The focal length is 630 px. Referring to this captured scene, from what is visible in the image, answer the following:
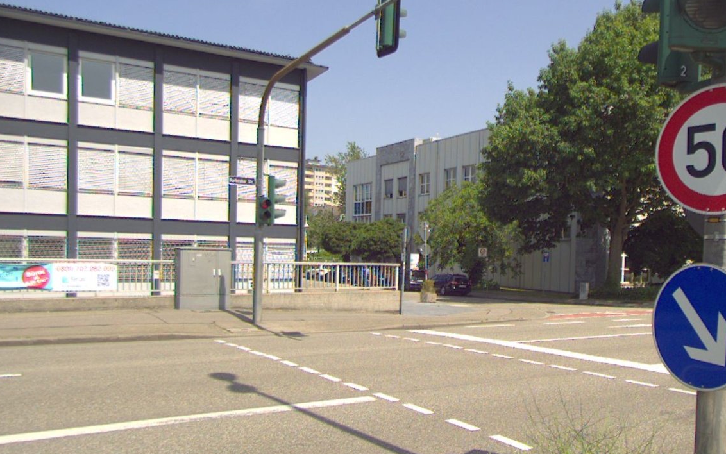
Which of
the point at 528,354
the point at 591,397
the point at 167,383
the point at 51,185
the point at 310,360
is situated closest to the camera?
the point at 591,397

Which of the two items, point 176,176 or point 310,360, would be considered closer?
point 310,360

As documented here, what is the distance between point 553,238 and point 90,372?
4271 cm

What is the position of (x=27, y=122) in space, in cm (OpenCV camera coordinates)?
(-1307, -386, 2613)

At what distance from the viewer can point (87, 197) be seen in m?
27.0

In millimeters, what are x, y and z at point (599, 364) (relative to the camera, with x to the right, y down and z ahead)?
(3617, 2013, 9268)

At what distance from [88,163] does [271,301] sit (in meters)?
13.0

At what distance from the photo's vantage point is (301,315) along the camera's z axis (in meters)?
16.4

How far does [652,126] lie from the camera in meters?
3.14

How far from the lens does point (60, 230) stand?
26.5 metres

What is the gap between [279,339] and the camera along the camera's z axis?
40.0 feet

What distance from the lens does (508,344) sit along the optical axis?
11.6 meters

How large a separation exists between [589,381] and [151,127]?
24.1m

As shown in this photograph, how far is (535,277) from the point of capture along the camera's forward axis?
160 ft

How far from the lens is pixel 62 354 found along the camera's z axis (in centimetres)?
990

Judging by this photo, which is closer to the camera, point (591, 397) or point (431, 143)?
point (591, 397)

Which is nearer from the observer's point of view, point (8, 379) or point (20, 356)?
point (8, 379)

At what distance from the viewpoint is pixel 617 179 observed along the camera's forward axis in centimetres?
2911

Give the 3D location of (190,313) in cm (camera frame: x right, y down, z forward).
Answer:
(-413, 203, 1549)

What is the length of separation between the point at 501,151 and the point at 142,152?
17527 millimetres

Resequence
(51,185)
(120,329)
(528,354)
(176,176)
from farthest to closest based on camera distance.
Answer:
1. (176,176)
2. (51,185)
3. (120,329)
4. (528,354)

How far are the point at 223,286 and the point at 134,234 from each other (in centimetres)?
1216

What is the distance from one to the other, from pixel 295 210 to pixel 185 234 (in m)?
5.24
